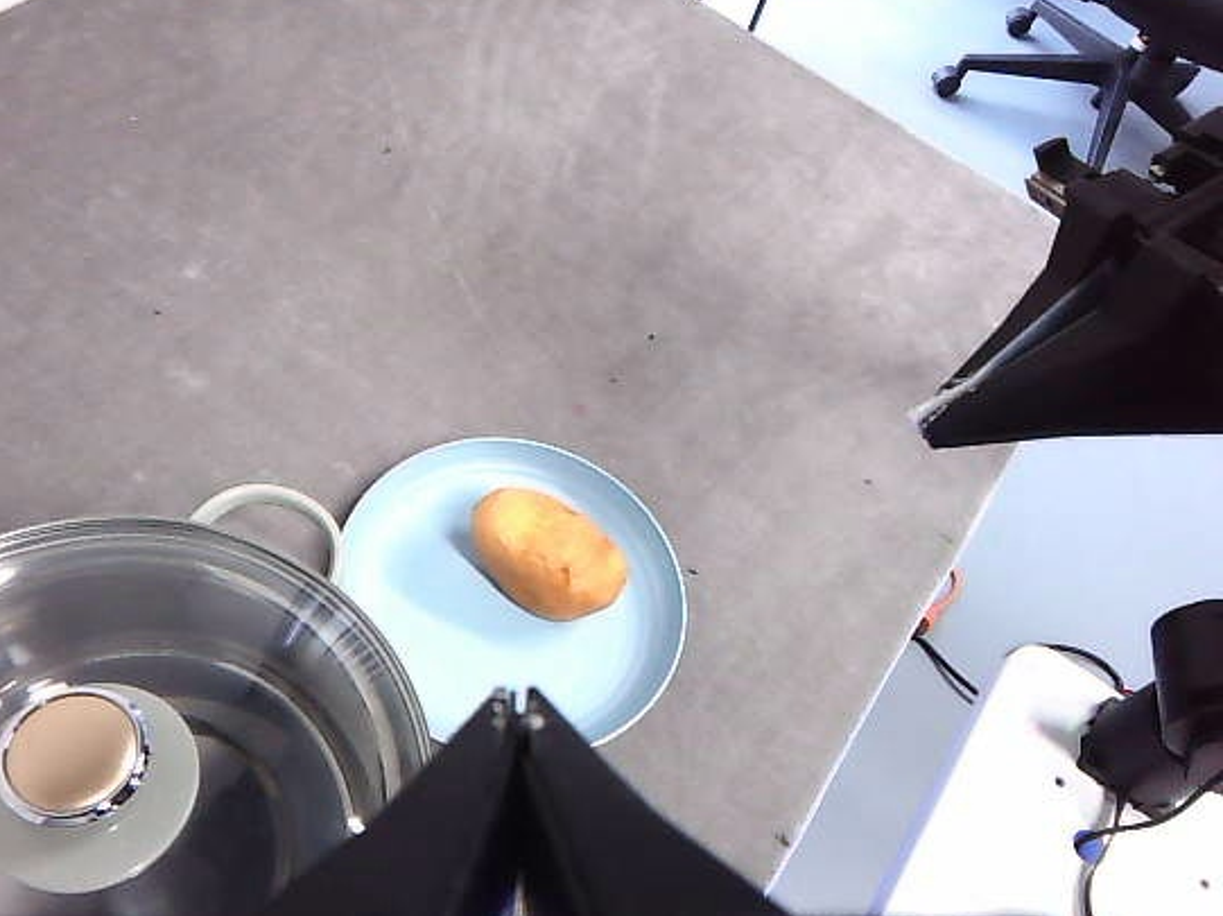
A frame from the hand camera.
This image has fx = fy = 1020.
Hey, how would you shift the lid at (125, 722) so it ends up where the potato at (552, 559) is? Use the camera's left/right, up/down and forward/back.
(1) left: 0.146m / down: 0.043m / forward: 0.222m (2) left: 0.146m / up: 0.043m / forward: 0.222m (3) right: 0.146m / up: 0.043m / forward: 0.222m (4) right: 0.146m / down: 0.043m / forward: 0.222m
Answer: 3
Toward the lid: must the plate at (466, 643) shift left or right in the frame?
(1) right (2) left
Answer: 2
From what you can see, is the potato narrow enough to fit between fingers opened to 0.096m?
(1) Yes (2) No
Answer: 1
